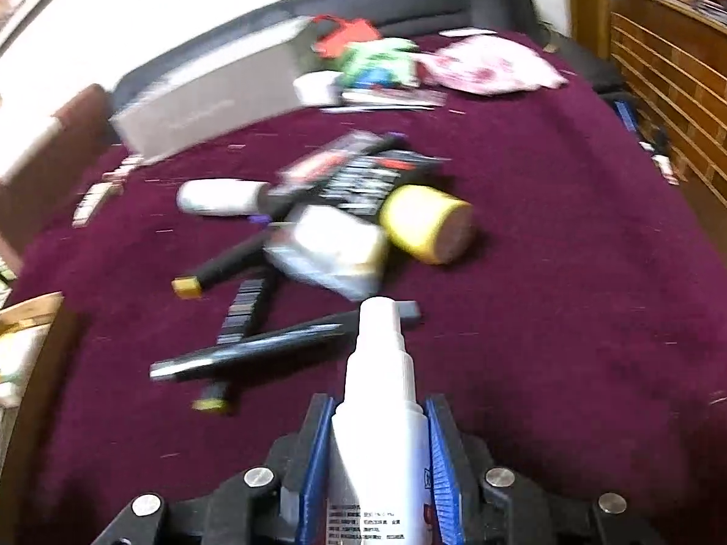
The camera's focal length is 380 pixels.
If the camera's view of one object were obstructed by the other after lining them up, which would be getting obstructed, the yellow tape roll or the white spray bottle @ (x=377, y=460)?
Answer: the yellow tape roll
In a depth map where nearer surfaces are rendered brighter, which of the white spray bottle @ (x=377, y=460) or the yellow tape roll would appear brighter?
Answer: the white spray bottle
